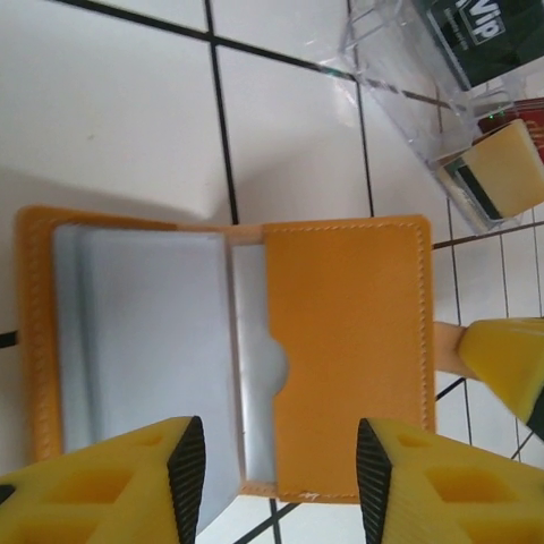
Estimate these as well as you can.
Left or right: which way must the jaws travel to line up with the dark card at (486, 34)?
right
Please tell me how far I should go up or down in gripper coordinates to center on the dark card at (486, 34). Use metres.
up by 0.082 metres
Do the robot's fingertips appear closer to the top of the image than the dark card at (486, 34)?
no
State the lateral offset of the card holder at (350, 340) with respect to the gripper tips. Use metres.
right by 0.025 metres
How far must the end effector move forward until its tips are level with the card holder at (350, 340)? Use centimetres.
6.3 centimetres
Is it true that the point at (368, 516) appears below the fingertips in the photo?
yes
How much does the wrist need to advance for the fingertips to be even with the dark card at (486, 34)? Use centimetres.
21.5 centimetres
